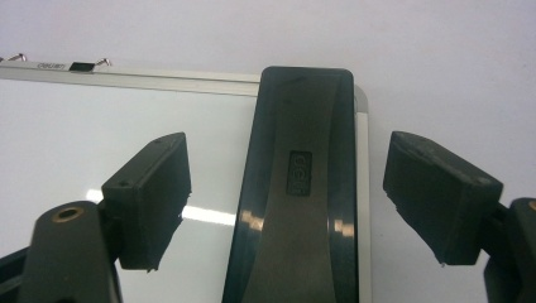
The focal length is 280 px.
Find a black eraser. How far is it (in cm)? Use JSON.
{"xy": [297, 190], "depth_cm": 11.9}
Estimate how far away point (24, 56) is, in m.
0.226
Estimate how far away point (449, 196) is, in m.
0.072
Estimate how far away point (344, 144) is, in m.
0.128
